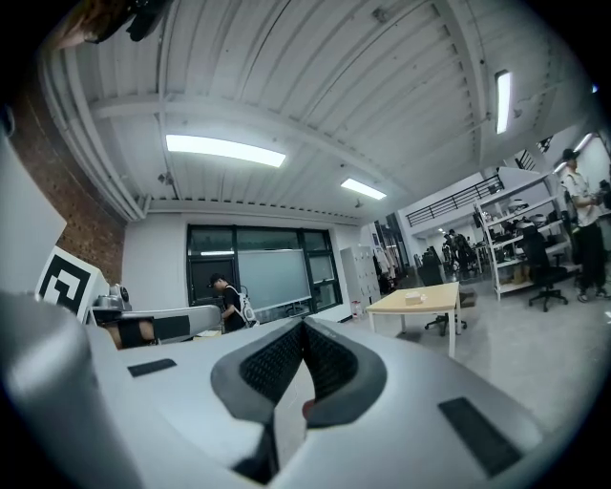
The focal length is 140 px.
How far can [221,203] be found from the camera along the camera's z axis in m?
2.44

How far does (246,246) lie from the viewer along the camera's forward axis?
296.8cm

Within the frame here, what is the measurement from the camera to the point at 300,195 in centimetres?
279.2

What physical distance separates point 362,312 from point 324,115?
12.109 ft

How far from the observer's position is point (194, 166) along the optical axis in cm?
151.5

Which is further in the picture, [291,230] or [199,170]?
[291,230]

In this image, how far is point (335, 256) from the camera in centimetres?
392.5

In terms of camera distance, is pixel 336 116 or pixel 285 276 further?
pixel 285 276

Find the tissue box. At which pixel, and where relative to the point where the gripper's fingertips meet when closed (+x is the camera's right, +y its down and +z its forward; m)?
(413, 298), offset (1.131, 0.484, 1.139)

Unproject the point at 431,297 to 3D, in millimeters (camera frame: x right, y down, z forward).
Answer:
(1392, 560, 1241)

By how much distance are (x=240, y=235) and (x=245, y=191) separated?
3.314 ft

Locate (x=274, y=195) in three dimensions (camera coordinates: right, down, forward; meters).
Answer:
(-0.583, -0.974, 2.635)

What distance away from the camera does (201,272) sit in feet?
7.57

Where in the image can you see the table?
(435, 308)

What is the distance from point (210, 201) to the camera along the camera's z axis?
2328 mm

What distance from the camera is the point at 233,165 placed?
1.72m

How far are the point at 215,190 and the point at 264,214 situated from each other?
1.05 m

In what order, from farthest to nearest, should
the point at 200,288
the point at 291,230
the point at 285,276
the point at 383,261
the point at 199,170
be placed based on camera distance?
the point at 383,261 > the point at 291,230 > the point at 285,276 > the point at 200,288 > the point at 199,170

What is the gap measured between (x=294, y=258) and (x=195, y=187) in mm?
2484
